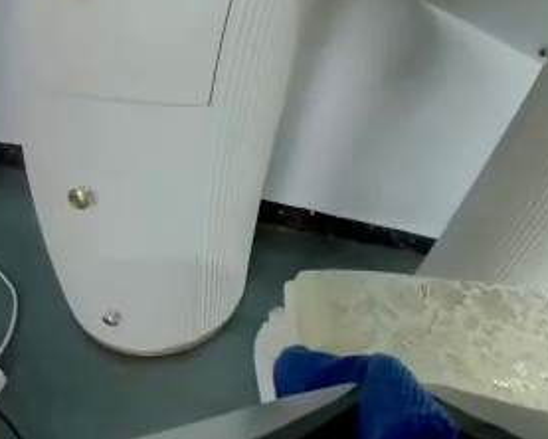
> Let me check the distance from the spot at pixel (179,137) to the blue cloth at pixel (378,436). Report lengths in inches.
~13.7 inches
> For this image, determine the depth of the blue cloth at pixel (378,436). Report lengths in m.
~0.064 metres
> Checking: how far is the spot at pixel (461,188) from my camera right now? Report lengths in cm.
~84.3 centimetres
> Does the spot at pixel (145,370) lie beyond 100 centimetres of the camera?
no
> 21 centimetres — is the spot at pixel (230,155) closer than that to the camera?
no
